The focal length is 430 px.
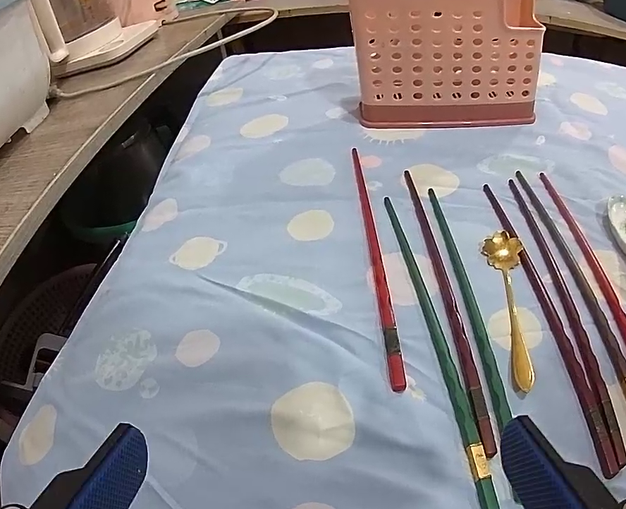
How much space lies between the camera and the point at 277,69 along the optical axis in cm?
56.9

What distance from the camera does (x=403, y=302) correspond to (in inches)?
10.52

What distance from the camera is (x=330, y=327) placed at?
26.1 cm

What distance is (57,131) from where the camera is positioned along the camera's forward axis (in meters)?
0.417

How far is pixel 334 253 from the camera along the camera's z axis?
30.5 cm

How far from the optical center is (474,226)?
0.305m

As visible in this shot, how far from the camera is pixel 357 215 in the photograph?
329 millimetres

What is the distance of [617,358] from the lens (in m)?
0.208

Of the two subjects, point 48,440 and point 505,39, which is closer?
point 48,440

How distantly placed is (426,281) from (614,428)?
151 mm

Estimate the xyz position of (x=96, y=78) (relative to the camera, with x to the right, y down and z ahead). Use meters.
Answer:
(-0.302, -0.253, 0.523)

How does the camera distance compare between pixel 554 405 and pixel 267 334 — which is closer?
pixel 554 405

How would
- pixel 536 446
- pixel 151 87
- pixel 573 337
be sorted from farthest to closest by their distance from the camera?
pixel 151 87, pixel 573 337, pixel 536 446

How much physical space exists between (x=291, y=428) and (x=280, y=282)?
106mm

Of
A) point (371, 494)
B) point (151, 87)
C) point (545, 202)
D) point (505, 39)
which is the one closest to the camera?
point (371, 494)

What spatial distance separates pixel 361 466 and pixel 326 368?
2.42 inches

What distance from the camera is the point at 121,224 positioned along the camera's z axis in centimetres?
65.2

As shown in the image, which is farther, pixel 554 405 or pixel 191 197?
pixel 191 197

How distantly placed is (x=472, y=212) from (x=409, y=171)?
0.071 meters

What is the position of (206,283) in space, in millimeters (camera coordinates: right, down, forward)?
(-76, 20, 303)

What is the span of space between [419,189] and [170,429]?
0.255 m

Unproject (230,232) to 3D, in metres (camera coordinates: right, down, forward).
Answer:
(-0.064, -0.018, 0.337)

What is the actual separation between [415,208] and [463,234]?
0.142 feet
